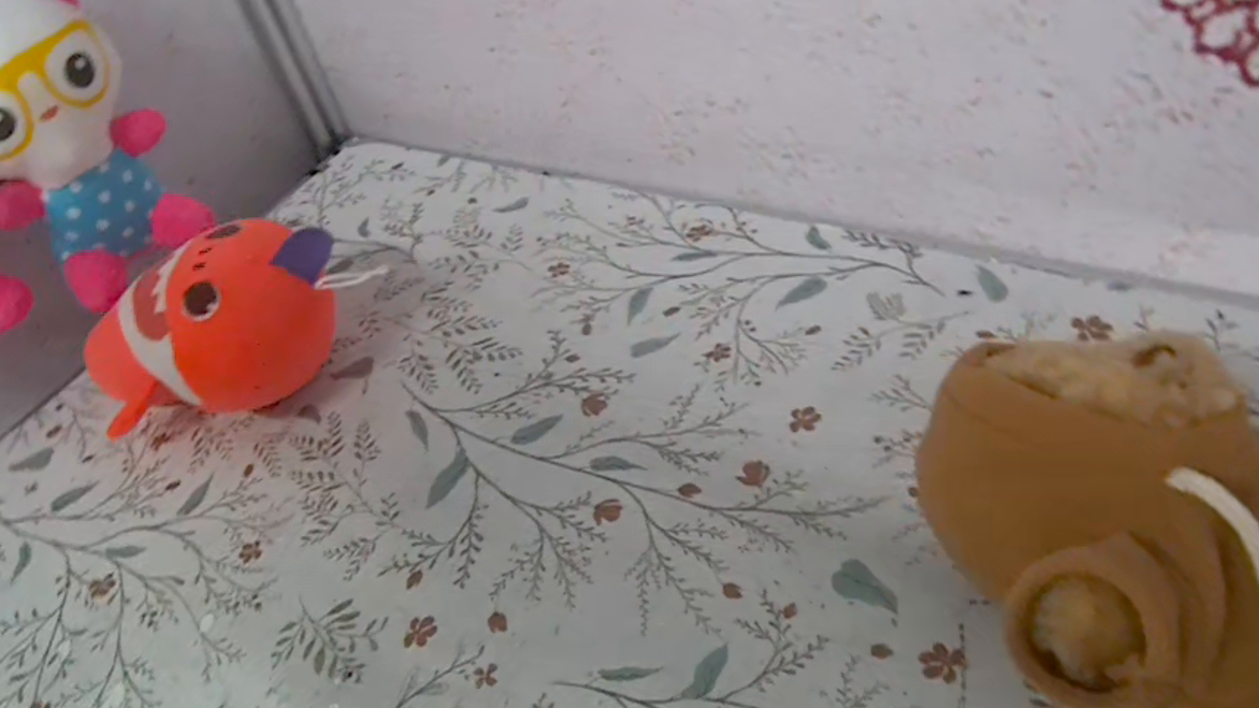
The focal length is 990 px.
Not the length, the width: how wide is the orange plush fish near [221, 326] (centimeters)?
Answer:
about 9.8 centimeters
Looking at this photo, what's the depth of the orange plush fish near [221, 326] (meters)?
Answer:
about 0.550 meters
